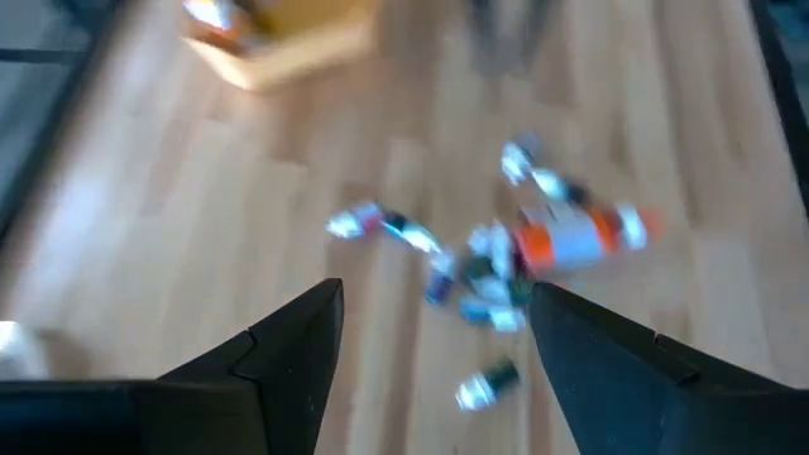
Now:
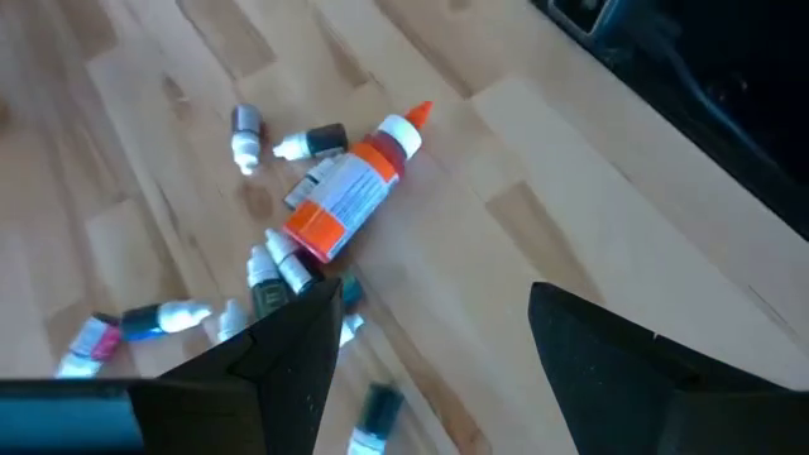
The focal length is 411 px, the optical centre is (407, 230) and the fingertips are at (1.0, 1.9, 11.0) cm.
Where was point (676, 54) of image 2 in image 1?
out of view
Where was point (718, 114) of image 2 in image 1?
out of view
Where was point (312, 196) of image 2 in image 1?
[546, 225]
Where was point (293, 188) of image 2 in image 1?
[531, 206]
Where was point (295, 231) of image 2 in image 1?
[525, 241]
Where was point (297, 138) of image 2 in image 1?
[559, 180]
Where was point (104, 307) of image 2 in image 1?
[381, 198]
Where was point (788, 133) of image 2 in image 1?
out of view
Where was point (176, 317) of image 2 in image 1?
[414, 234]
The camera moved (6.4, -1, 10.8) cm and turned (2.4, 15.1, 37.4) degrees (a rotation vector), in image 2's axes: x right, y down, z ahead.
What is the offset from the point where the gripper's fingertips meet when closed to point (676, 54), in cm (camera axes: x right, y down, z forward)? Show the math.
Same point in image 1: out of view, so can't triangulate
Estimated depth ≈ 25.6 cm
Right of the camera ≈ 17.1 cm
Down from the camera ≈ -11.1 cm
Offset = (right, down, depth) − fingertips = (17.1, -11.1, 25.6) − (1.0, 1.9, 11.0) = (16.1, -13.0, 14.6) cm
Would the fingertips close on that exact spot? no
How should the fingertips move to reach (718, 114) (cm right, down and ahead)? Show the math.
Same point in image 1: out of view, so can't triangulate
Estimated depth ≈ 25.4 cm
Right of the camera ≈ 19.5 cm
Down from the camera ≈ -7.3 cm
Offset = (right, down, depth) − fingertips = (19.5, -7.3, 25.4) − (1.0, 1.9, 11.0) = (18.5, -9.2, 14.4) cm
Would the fingertips close on that exact spot? no
